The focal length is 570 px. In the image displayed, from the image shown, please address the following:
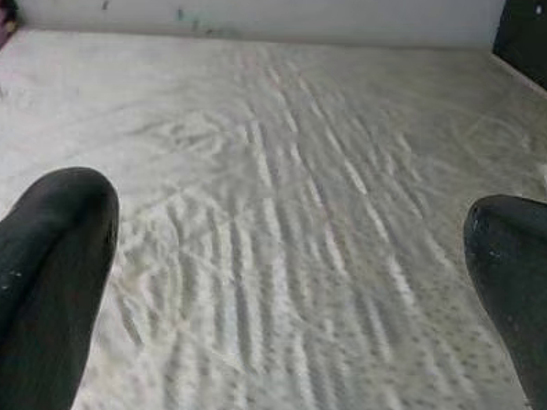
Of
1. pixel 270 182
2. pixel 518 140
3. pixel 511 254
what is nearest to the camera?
pixel 511 254

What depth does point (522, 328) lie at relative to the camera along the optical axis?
8.6 centimetres

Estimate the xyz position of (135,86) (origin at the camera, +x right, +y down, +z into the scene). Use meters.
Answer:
(-0.283, -0.242, 1.125)

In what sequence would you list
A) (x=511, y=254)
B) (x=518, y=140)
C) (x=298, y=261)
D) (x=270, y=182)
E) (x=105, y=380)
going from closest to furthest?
(x=511, y=254) → (x=105, y=380) → (x=298, y=261) → (x=270, y=182) → (x=518, y=140)

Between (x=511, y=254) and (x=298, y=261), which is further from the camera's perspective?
(x=298, y=261)

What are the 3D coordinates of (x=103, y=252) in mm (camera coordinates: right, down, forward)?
(-30, 8, 98)

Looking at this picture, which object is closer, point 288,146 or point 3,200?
point 3,200

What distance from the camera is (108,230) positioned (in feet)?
0.33

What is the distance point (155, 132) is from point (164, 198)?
209 millimetres

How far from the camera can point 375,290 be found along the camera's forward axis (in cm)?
68.8

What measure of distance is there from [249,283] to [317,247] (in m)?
0.12

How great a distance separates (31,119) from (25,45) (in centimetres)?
40.3

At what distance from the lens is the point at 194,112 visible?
41.16 inches

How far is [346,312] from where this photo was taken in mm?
650

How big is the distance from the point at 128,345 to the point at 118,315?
0.04 metres

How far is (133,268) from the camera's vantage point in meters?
0.68

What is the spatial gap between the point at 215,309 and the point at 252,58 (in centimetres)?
83.7

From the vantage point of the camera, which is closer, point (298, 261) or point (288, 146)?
point (298, 261)

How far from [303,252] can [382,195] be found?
0.664 feet

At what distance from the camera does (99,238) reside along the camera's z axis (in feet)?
0.31

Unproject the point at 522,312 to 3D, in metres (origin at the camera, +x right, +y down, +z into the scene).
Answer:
(0.038, 0.016, 0.086)

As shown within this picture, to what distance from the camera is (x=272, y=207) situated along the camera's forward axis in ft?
2.66

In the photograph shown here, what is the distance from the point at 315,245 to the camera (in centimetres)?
74.7
